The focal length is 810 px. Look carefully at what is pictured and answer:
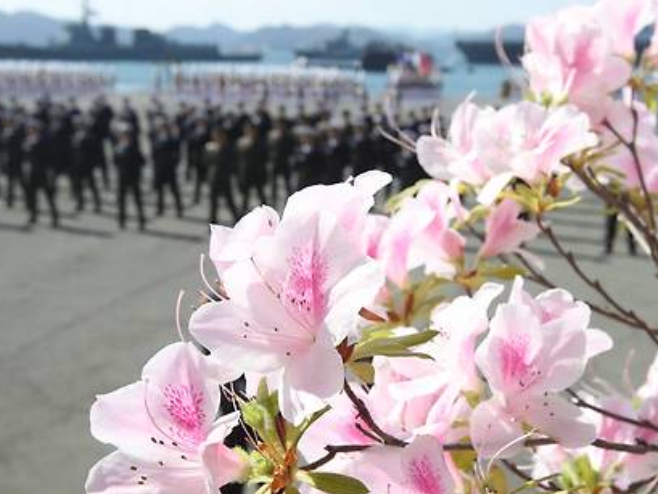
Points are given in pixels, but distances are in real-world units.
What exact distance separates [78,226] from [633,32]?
10867mm

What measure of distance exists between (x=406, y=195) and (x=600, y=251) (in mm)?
9112

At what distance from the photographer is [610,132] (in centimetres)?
187

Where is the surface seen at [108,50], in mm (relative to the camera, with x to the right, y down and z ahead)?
(-9128, -8134, 32863)

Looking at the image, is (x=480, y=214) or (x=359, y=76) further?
(x=359, y=76)

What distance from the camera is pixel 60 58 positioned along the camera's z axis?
39893mm

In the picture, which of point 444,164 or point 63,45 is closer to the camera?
point 444,164

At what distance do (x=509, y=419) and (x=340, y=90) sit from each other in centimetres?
1569

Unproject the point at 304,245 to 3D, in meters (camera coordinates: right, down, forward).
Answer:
(-0.03, 0.00, 0.86)

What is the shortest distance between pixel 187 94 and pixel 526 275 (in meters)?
23.1

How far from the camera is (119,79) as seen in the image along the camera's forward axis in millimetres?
37540

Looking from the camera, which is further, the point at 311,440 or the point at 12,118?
the point at 12,118

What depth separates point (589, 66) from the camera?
1.62m

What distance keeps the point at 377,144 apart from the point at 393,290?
9.82m

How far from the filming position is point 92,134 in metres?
12.4

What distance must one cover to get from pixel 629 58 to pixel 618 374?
4.89 meters

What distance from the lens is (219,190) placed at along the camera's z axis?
1098cm

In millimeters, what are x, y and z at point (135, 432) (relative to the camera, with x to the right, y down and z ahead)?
(-220, 211, 903)

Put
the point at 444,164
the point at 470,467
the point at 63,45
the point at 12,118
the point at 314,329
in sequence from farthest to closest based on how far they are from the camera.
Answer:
the point at 63,45 → the point at 12,118 → the point at 444,164 → the point at 470,467 → the point at 314,329

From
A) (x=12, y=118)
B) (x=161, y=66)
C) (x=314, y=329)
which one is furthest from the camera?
(x=161, y=66)

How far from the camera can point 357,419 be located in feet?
3.36

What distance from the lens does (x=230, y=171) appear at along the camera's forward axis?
36.8ft

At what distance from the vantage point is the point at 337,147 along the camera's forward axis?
36.8 feet
